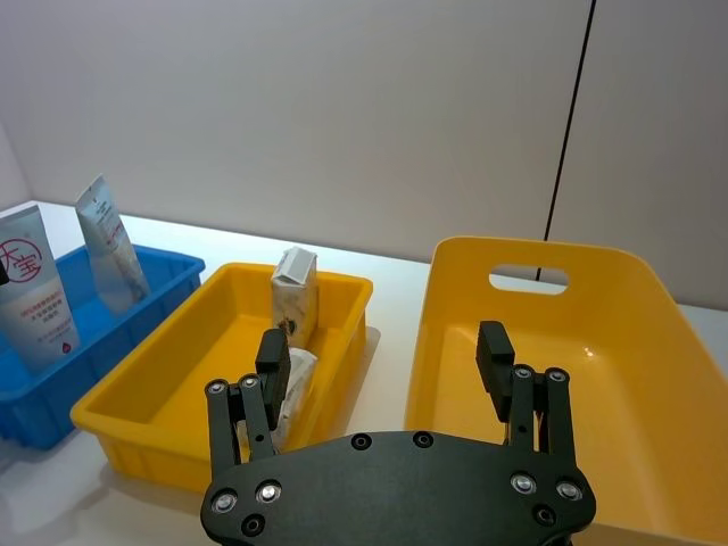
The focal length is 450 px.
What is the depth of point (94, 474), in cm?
35.9
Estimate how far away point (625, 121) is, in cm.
48.6
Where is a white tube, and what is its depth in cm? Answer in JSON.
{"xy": [33, 298], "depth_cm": 38.4}
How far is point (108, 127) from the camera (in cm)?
71.6
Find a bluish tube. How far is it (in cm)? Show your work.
Position in the image: (108, 243)
Edges: (88, 254), (128, 238)
Size in the image = √((128 - 88)² + (254 - 238)²) = 43 px
Actual size ≈ 4.1 cm
Distance from the camera = focal length · actual size / size in the image = 450 · 4.1 / 43 = 42.9 cm
